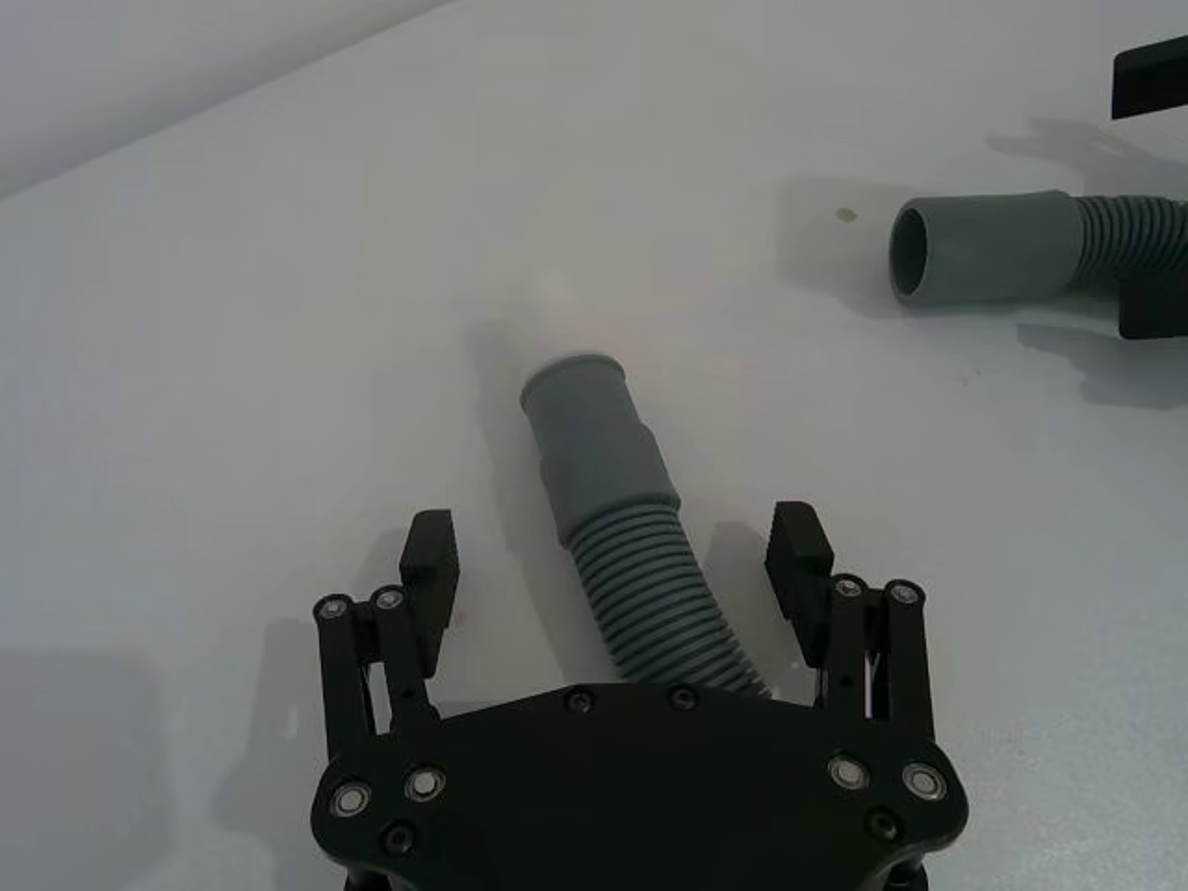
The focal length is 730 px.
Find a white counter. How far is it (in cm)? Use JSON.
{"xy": [223, 336], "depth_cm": 16.1}
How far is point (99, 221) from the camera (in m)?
0.176
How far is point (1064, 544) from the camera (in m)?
0.157
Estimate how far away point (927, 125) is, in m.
0.226
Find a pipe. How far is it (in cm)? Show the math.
Position in the image: (620, 539)
Endpoints: (575, 567), (680, 520)
Size in pixels = √((680 - 575)² + (567 - 520)²) = 115 px
Physical size ≈ 2.1 cm
Depth = focal length · physical size / size in pixels = 730 · 2.1 / 115 = 13.3 cm
